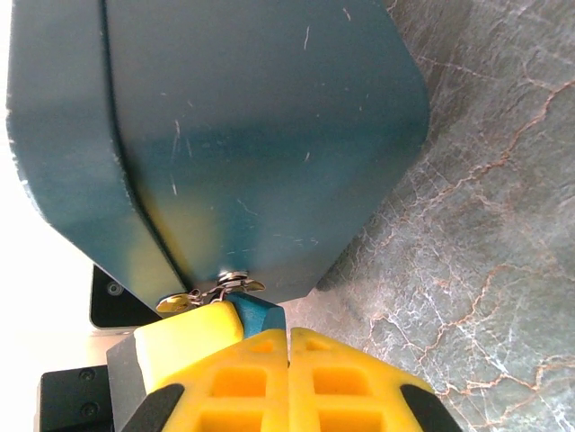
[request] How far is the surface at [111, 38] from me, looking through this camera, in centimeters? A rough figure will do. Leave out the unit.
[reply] 7
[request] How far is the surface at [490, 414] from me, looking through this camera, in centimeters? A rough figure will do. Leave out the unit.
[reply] 11
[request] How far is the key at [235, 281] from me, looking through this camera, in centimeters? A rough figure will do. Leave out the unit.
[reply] 12
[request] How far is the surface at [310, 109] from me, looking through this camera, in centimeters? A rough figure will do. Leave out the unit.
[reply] 7
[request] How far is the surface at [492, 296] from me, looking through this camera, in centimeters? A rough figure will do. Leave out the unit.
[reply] 10
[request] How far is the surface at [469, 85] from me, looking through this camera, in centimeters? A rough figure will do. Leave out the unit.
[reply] 10
